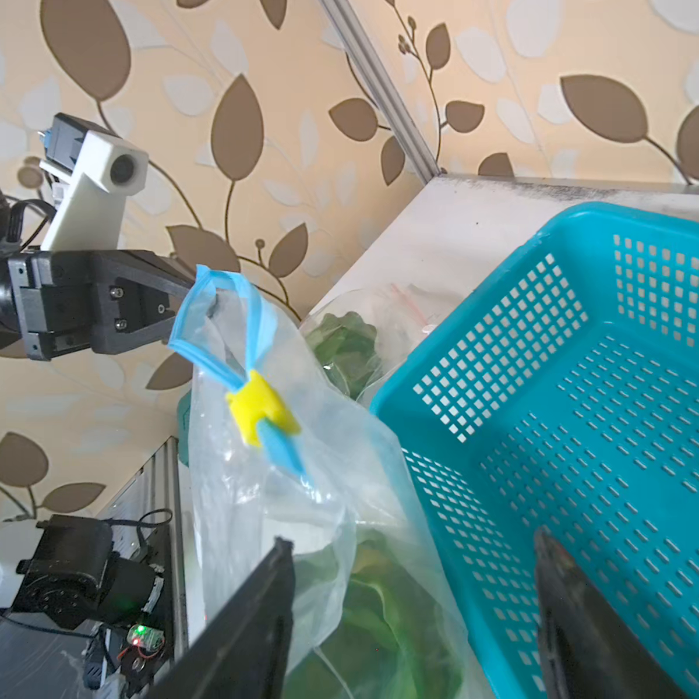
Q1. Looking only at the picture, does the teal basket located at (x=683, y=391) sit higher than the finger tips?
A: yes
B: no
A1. A

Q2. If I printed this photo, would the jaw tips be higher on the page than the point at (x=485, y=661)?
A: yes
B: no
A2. A

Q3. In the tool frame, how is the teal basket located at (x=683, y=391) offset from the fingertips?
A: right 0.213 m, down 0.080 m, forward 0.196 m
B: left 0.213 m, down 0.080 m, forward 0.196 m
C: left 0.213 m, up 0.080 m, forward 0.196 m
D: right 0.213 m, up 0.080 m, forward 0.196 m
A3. A

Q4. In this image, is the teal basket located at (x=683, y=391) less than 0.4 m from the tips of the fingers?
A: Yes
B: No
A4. A

